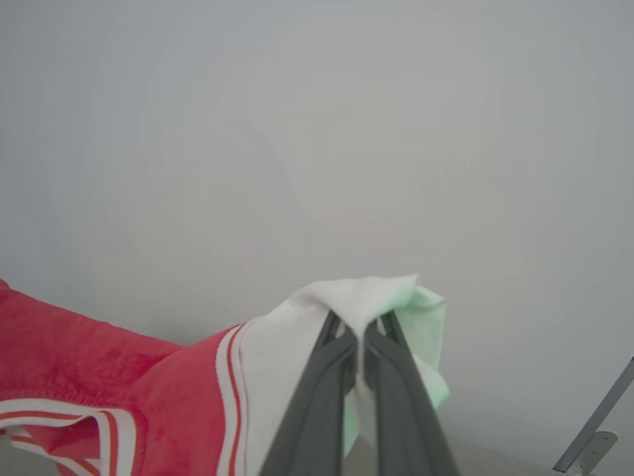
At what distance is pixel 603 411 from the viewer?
1.775 feet

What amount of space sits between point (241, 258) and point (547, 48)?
0.55 meters

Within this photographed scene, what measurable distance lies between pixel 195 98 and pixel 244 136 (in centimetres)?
9.1

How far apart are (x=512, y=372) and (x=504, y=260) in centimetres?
22.5

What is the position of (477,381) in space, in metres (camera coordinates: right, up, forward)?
(0.289, -0.261, 0.565)

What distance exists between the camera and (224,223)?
60.8 centimetres

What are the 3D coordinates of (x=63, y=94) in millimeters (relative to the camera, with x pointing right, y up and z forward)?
(-446, 254, 614)

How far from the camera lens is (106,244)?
76.7 centimetres

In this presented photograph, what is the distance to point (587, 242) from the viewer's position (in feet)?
1.28

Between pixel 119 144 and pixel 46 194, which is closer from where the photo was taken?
pixel 119 144

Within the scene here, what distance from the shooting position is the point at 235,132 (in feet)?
1.69

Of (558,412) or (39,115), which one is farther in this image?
(39,115)

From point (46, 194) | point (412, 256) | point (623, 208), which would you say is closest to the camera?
point (623, 208)

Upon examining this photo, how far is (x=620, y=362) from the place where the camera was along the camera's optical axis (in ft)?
1.46

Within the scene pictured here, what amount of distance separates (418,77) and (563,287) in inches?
13.95

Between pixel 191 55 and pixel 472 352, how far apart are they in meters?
0.64

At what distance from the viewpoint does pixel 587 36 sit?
0.30 metres

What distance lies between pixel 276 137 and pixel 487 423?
65.1cm

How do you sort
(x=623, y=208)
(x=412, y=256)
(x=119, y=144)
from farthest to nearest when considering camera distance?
(x=119, y=144)
(x=412, y=256)
(x=623, y=208)

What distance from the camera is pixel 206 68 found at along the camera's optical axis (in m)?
0.48

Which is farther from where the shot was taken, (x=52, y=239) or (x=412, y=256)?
(x=52, y=239)

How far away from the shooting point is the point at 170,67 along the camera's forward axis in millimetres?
507

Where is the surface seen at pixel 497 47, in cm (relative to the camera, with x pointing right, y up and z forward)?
(19.9, 21.2, 34.0)
